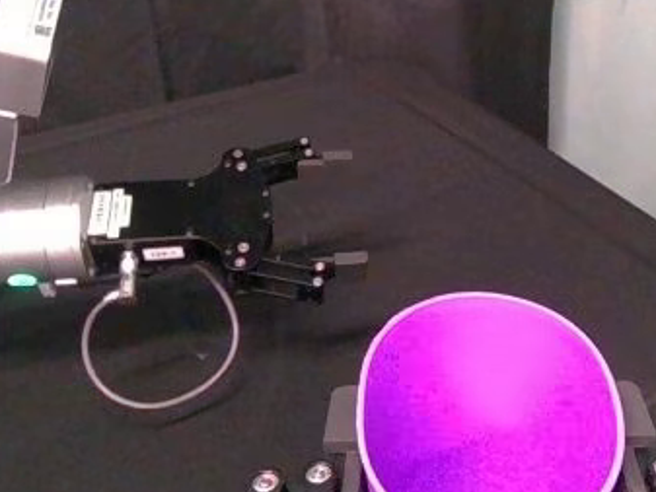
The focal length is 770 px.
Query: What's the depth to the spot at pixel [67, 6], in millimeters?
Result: 765mm
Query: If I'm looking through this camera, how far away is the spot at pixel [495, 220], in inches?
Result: 23.9in
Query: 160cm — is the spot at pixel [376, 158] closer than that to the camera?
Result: yes
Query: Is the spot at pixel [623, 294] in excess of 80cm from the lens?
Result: no
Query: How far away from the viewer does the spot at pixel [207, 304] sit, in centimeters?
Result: 55.3cm
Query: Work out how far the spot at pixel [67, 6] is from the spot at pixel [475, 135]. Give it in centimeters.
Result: 41.8cm
